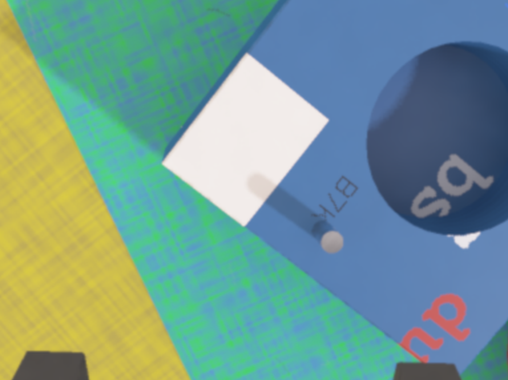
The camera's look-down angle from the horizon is 81 deg.
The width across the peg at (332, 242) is 0.2 in.
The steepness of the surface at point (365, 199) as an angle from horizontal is 0 deg.
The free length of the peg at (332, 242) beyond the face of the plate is 0.5 in.
